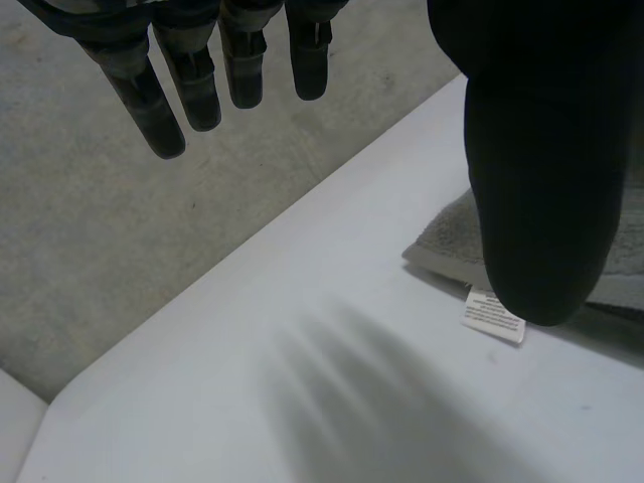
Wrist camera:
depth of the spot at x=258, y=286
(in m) 0.483
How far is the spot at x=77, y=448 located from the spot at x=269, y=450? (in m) 0.285
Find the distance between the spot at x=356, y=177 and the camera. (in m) 0.614
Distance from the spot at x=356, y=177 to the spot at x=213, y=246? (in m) 0.263
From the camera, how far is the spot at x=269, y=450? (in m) 0.253
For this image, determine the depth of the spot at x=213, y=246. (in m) 0.663
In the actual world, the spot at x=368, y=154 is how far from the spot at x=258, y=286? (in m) 0.328
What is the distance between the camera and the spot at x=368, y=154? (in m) 0.682
